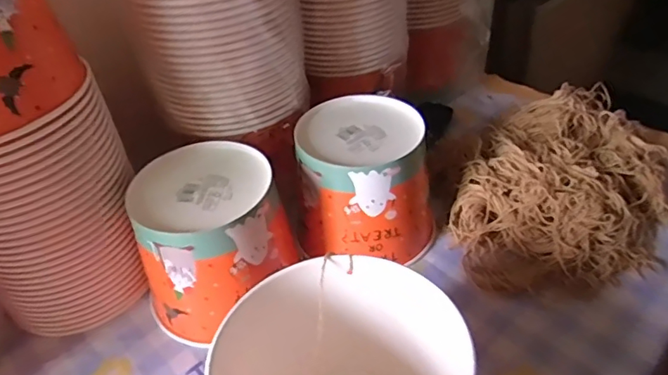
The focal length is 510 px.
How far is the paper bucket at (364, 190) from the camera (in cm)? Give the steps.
Edges: (365, 94), (366, 255)
Actual size: about 17.4 cm
Size in pixels = sqrt((366 - 365)^2 + (255 - 94)^2) = 161 px
Depth = focal length * actual size / size in pixels = 510 * 17.4 / 161 = 55.1 cm
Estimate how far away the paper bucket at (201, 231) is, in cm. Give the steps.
Edges: (149, 162), (208, 344)
Actual size: about 18.9 cm
Size in pixels = sqrt((208 - 149)^2 + (344 - 162)^2) = 191 px
Depth = focal length * actual size / size in pixels = 510 * 18.9 / 191 = 50.5 cm
